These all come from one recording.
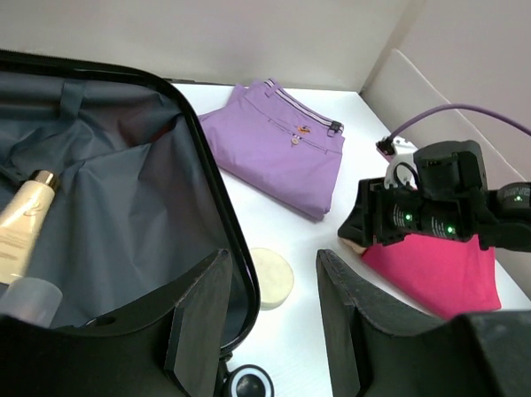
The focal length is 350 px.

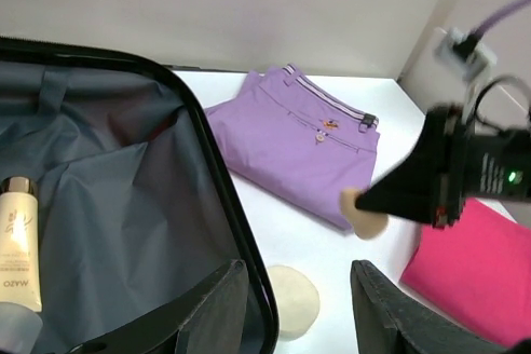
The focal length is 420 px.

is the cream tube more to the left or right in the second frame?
left
